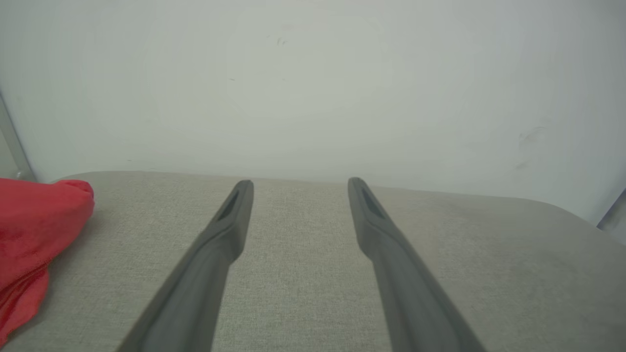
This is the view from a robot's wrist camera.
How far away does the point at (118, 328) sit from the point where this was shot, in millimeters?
Roughly 194 millimeters.

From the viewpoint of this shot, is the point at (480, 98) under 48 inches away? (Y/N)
Y.

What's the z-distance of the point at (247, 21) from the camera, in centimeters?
Roughly 50.3 centimeters.

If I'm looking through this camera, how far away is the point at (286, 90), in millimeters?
Roughly 567 millimeters.

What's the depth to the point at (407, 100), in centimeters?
Roughly 59.9 centimeters.

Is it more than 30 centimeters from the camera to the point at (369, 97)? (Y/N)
Y.

